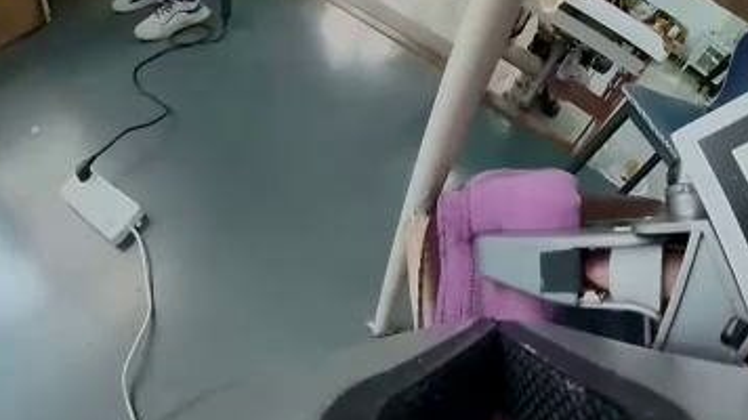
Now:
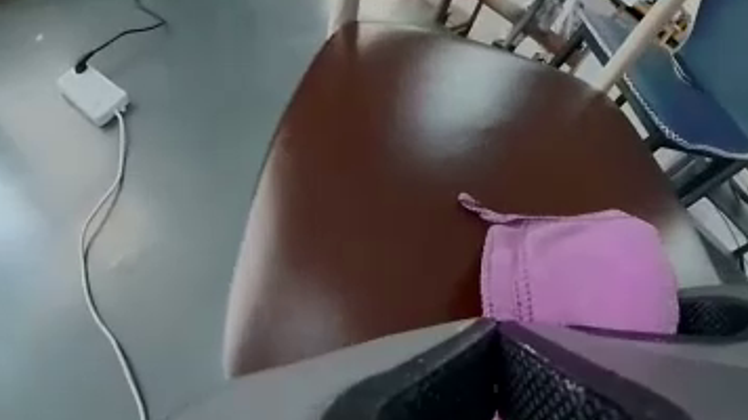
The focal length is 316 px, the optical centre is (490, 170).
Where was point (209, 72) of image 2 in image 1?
[224, 170]
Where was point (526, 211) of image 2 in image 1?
hidden
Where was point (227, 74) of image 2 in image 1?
[245, 171]
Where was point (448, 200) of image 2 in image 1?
out of view
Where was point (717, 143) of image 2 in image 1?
out of view
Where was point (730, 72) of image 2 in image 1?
out of view
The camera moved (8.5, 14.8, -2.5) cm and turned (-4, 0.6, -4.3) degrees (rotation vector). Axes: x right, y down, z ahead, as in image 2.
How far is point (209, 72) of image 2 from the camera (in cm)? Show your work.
Match in image 1: (224, 170)
Lens distortion: too large to triangulate
Depth by eye ≈ 59.0 cm
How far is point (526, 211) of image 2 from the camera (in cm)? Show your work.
Match in image 1: hidden, so can't triangulate
Depth by eye ≈ 22.3 cm
